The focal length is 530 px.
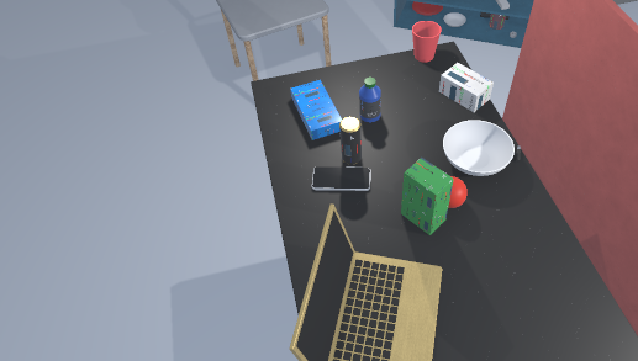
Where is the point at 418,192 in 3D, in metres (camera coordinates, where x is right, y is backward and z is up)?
(0.222, -1.155, -0.027)

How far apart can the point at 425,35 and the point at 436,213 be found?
2.235ft

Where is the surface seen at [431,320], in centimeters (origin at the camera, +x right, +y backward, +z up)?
(23.5, -110.2, -29.3)

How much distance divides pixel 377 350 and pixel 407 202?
1.111ft

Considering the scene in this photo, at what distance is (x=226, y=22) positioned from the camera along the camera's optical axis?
2.647m

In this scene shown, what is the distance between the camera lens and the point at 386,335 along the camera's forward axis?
3.578 ft

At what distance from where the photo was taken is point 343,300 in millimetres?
1147

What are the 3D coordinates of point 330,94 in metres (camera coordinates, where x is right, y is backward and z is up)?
(0.035, -1.556, 0.256)

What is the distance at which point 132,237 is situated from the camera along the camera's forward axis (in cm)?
226.0

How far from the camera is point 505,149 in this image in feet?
4.398

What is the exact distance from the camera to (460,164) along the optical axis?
1.351 m

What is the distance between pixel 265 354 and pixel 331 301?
0.938 meters

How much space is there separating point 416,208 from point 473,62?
1.801m

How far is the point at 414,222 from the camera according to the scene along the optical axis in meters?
1.257

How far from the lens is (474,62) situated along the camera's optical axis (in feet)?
9.038

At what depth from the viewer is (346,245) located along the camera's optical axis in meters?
1.156
